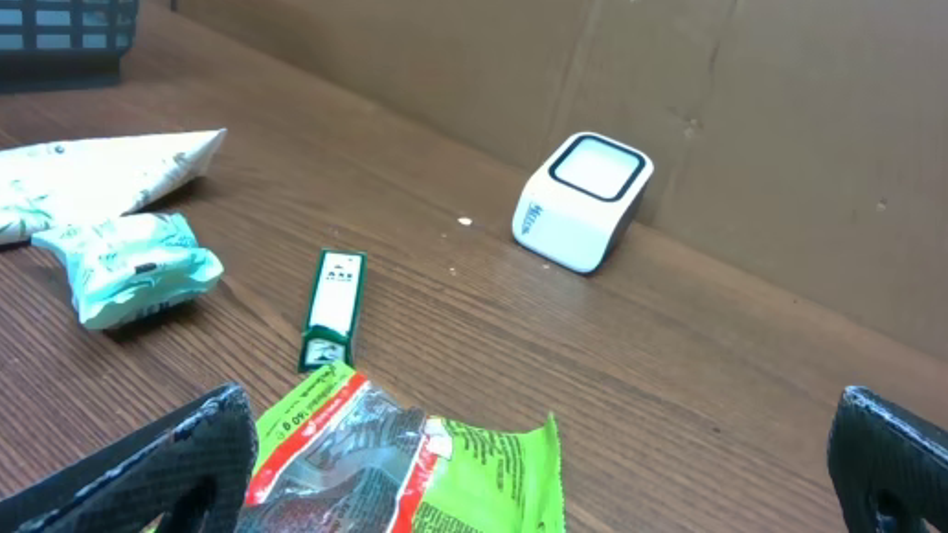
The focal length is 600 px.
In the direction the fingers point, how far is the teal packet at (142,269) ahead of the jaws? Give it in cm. 19cm forward.
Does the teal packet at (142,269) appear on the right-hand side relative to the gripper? nope
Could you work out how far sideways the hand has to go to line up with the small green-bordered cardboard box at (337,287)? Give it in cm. Estimate: 13cm to the left.
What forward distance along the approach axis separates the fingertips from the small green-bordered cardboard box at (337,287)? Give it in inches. About 10in.
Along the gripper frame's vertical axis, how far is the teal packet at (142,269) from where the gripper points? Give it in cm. Shift 9cm down.
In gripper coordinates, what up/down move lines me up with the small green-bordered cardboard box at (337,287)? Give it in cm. It's 13cm down.
